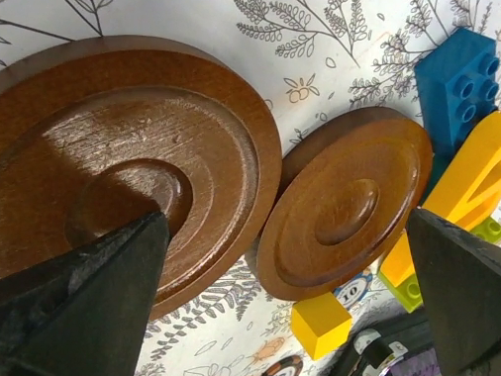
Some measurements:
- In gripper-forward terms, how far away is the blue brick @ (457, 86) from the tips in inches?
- 2.5 inches.
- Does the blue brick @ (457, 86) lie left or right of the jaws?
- Right.
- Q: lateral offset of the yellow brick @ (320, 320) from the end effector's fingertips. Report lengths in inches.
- 0.7 inches right.
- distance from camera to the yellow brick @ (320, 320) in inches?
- 9.5 inches.
